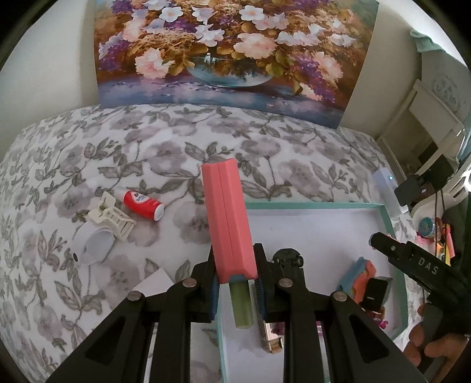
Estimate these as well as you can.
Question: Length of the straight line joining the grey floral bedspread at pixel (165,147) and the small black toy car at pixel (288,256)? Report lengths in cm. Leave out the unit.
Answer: 24.1

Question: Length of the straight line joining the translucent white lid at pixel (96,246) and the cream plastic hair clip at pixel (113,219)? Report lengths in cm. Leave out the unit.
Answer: 4.6

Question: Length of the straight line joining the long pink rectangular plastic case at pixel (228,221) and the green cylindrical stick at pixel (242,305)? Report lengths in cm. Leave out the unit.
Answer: 4.9

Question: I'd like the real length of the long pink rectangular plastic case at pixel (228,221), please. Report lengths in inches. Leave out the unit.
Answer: 2.5

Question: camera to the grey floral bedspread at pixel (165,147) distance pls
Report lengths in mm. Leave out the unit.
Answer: 269

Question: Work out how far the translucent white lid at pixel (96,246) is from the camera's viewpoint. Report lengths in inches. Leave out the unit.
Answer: 6.5

